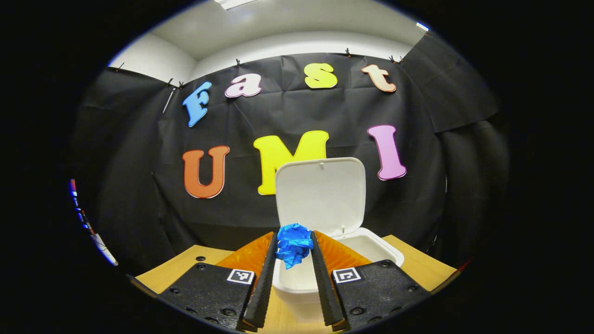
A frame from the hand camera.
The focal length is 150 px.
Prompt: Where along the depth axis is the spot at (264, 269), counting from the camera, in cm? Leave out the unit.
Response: 7.5

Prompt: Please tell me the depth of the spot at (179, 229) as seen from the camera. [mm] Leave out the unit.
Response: 575

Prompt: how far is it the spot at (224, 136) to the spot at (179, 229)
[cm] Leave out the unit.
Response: 63.7

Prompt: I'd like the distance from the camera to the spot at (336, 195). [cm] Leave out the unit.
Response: 27.3

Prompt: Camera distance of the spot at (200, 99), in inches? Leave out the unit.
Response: 24.9

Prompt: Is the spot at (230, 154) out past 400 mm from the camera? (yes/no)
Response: Yes.

